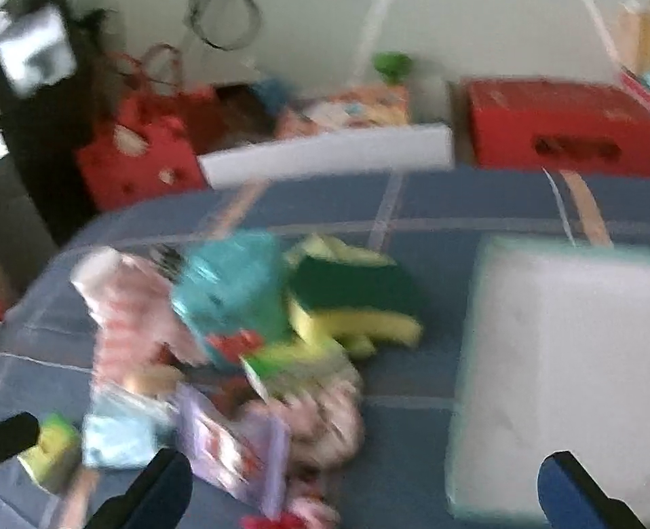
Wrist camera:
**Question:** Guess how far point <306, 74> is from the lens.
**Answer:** 85.4 cm

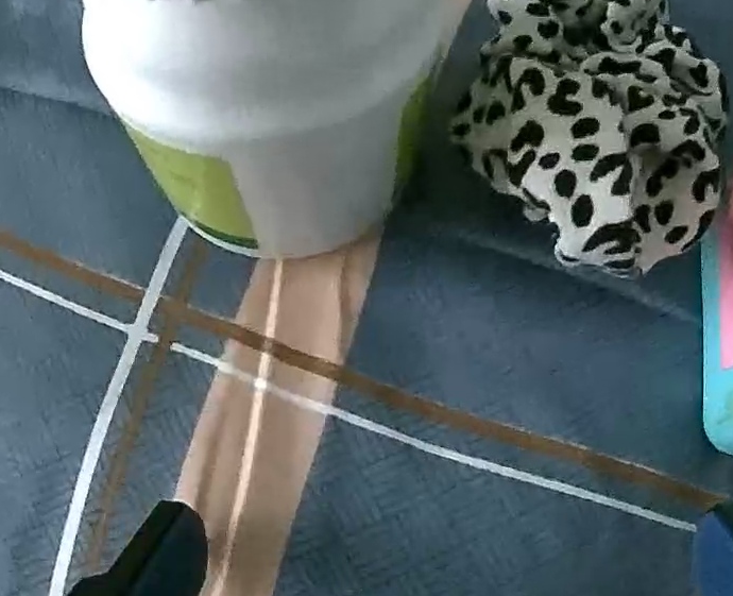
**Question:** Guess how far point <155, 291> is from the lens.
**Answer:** 13.7 cm

